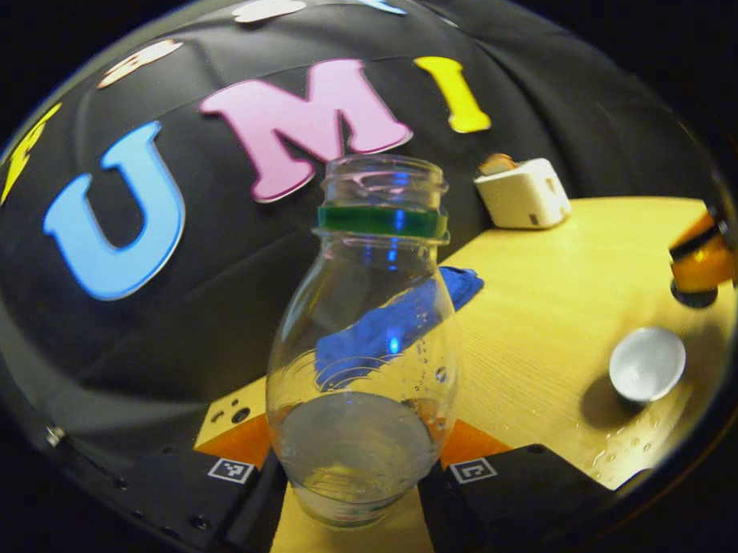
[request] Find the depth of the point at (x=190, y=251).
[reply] 0.366 meters
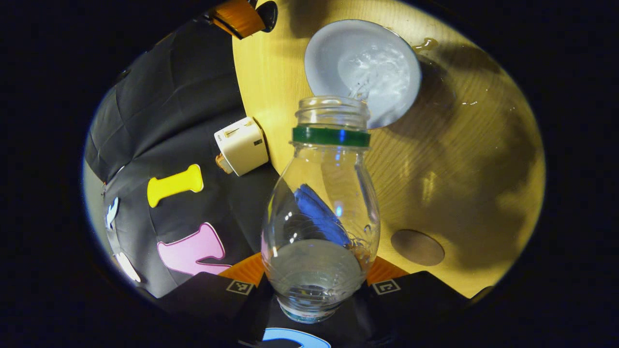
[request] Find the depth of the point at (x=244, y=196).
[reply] 0.553 meters
